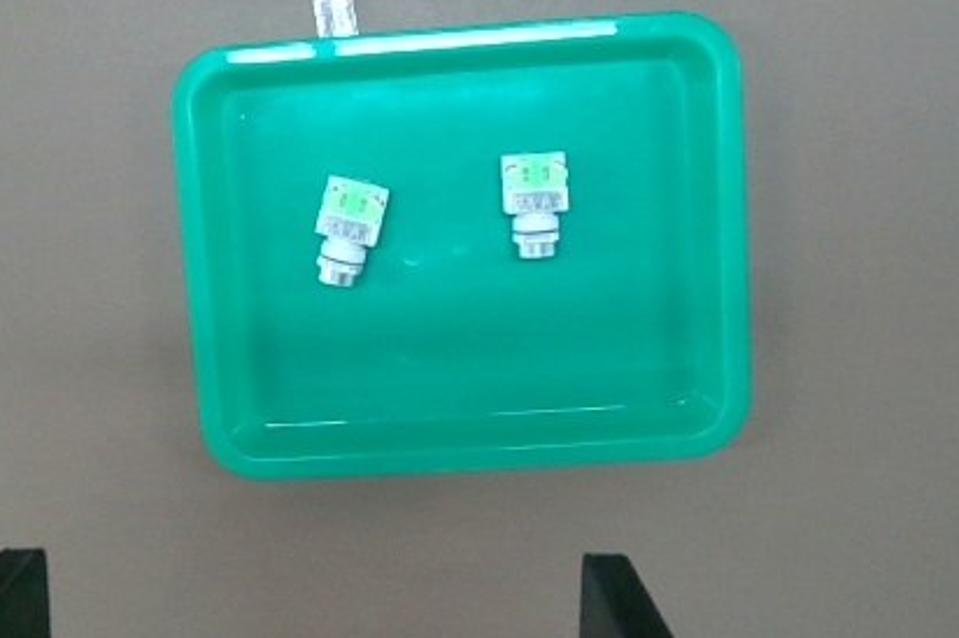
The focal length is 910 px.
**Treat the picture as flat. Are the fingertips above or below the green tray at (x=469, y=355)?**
below

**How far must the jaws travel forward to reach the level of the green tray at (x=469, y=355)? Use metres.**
0.398 metres

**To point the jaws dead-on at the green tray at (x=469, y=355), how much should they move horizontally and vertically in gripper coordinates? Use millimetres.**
68 millimetres right, then 50 millimetres down

